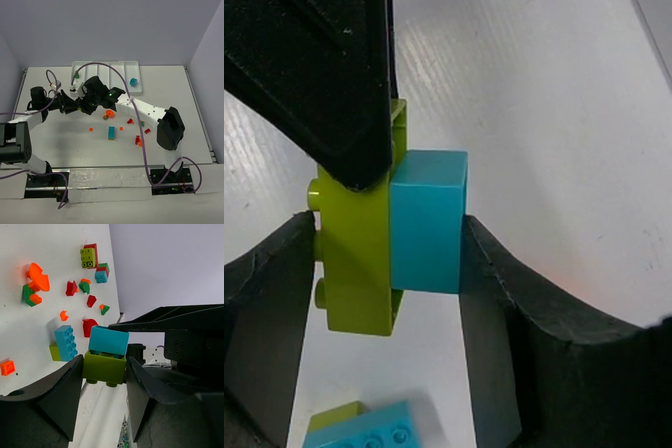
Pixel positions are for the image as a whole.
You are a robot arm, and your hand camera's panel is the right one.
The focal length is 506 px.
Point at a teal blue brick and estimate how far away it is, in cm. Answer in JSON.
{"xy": [428, 220], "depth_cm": 13.1}
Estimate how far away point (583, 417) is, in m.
0.052
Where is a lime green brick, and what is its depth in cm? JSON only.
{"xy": [358, 269], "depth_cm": 13.8}
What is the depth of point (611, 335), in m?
0.066
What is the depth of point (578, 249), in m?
0.316
